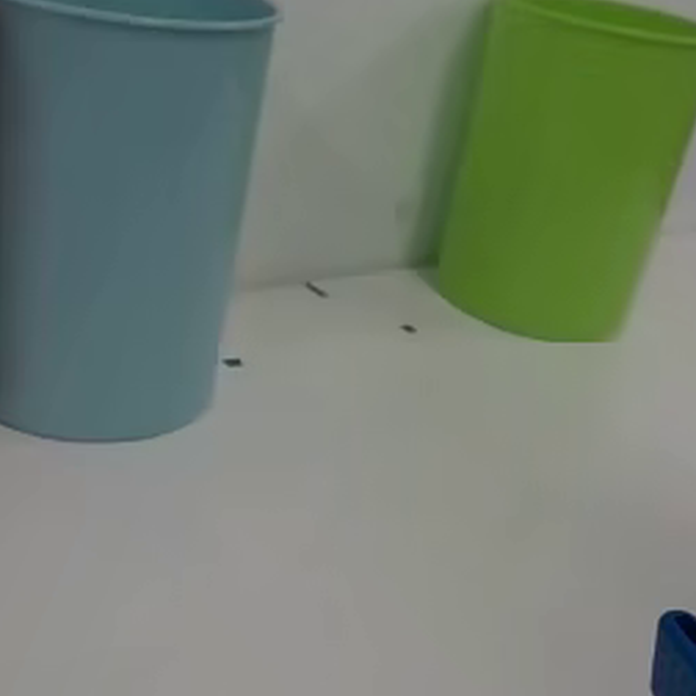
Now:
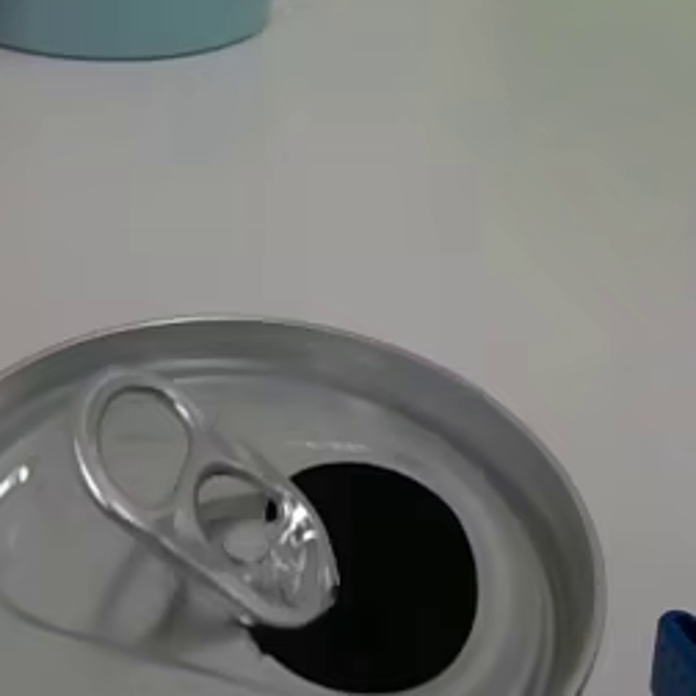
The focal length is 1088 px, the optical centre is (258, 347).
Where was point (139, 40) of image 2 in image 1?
[112, 428]
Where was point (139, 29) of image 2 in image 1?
[113, 420]
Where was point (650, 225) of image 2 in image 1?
[479, 624]
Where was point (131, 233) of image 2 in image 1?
[105, 627]
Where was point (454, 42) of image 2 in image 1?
[354, 423]
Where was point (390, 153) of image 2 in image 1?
[297, 546]
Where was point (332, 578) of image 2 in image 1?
out of view
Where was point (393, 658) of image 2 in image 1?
out of view
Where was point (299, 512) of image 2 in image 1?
out of view
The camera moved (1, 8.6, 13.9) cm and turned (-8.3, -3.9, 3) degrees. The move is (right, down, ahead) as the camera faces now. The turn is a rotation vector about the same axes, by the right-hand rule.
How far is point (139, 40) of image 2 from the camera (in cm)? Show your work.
In image 1: (112, 428)
Lens distortion: small
With the camera's turn undone = (112, 428) rotated by (8.3, 3.9, -3) degrees = (187, 276)
Shift in y = 276 - 40 = 236 px
Pixels from centre = 276 - 347 = -71 px
Depth = (focal length * move down - pixels from centre * move ahead) / shift = (1088 * 8.6 - (-71) * 13.9) / 236 = (9356.8 - (-986.9)) / 236 = 10343.7 / 236 = 43.8 cm
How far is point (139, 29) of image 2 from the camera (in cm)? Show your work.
In image 1: (113, 420)
Lens distortion: small
With the camera's turn undone = (113, 420) rotated by (8.3, 3.9, -3) degrees = (188, 268)
Shift in y = 268 - 29 = 239 px
Pixels from centre = 268 - 347 = -79 px
Depth = (focal length * move down - pixels from centre * move ahead) / shift = (1088 * 8.6 - (-79) * 13.9) / 239 = (9356.8 - (-1098.1)) / 239 = 10454.9 / 239 = 43.7 cm
